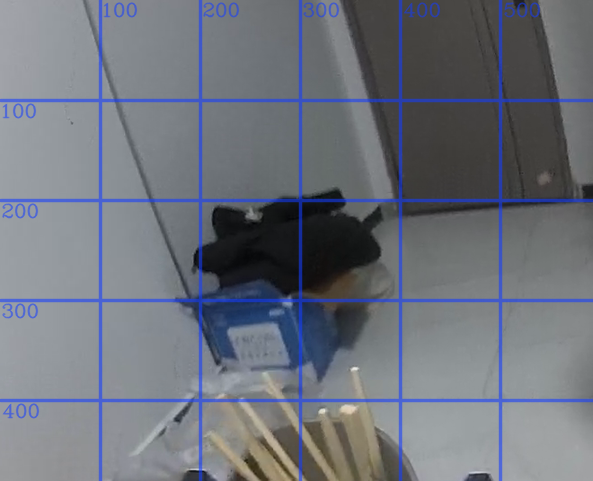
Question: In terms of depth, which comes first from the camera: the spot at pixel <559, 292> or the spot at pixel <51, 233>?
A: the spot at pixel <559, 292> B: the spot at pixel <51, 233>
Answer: B

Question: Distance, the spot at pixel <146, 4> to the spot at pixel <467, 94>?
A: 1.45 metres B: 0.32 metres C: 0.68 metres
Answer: A

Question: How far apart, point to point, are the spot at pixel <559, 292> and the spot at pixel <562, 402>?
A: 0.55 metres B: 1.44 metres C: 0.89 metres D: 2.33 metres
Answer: A

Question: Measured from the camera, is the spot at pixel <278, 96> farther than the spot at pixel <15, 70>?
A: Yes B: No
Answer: A

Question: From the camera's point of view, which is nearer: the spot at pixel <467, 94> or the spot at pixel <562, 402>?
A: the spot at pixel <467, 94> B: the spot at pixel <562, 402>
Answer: B

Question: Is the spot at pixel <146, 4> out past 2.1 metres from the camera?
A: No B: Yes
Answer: A

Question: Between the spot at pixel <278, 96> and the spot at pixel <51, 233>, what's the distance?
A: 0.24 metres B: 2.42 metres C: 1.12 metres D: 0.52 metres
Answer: C

